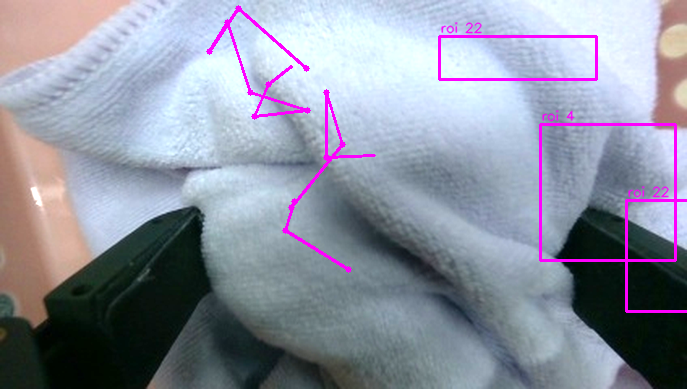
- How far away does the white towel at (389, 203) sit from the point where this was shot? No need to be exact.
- About 7 cm from the camera.
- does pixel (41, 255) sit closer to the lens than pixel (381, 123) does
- No.
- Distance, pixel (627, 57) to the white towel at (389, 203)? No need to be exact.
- Around 7 cm, point to point.
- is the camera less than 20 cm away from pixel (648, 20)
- Yes.
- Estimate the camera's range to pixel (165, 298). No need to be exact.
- I'd estimate 7 cm.
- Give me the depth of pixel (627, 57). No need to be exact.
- Approximately 8 cm.
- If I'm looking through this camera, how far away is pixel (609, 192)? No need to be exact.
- 8 cm or so.
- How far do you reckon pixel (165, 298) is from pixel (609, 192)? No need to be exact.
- The distance is about 10 cm.
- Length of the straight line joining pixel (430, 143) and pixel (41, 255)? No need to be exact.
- Around 13 cm, point to point.
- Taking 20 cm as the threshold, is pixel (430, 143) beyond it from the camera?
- No.
